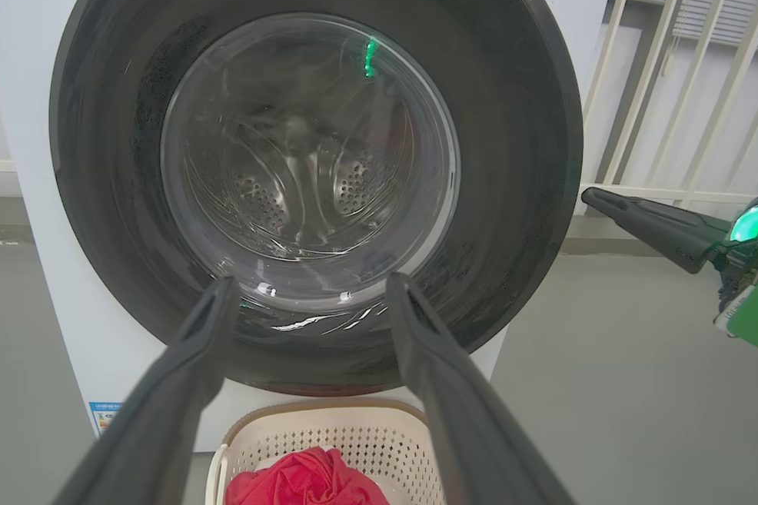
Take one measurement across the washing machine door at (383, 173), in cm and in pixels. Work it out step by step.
Real size: about 49.1 cm
Edges: (54, 173), (579, 173)
Size in pixels = 579 - 54 = 525 px
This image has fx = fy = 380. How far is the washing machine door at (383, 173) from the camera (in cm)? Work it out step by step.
Distance = focal length * real size / size in pixels = 380 * 49.1 / 525 = 35.5 cm
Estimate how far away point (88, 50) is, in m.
0.32
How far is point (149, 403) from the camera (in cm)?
6.8
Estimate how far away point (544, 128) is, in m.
0.33
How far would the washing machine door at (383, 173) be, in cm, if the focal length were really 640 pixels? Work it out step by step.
Distance = focal length * real size / size in pixels = 640 * 49.1 / 525 = 59.9 cm
